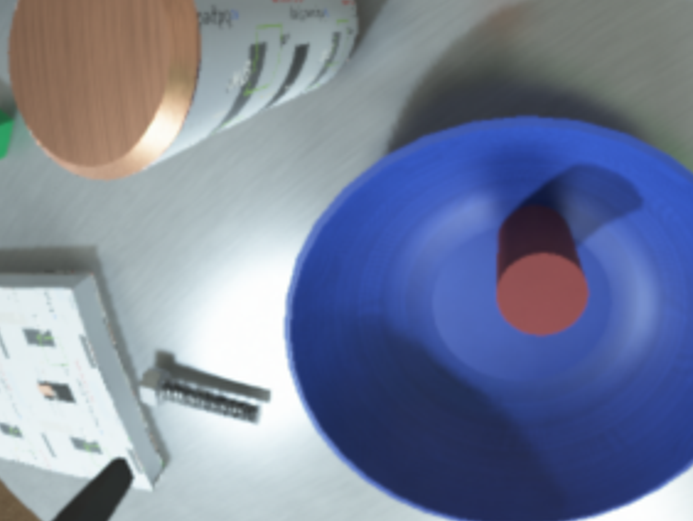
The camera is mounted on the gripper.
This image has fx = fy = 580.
distance camera the bolt near [195, 396]
=> Roughly 301 mm.
Give me the range from the camera to the bowl near [490, 389].
=> Estimated at 264 mm.
In terms of distance from the camera, does the cylinder near [539, 271] exceed the can near [165, 43]? (Y/N)
=> Y
How far away does the spot at [254, 192] sit from the point where this was shot?
=> Approximately 258 mm.
Between the spot at [148, 50] and the spot at [342, 421], which is further from where the shot was taken?
=> The spot at [342, 421] lies farther out.
Is it the spot at [28, 65] or the spot at [473, 409] that's farther from the camera?
=> That would be the spot at [473, 409].
depth of the spot at [443, 394]
=> That's 265 mm.
What depth would a depth sensor at the camera report for the spot at [433, 20]?
=> Close to 209 mm.
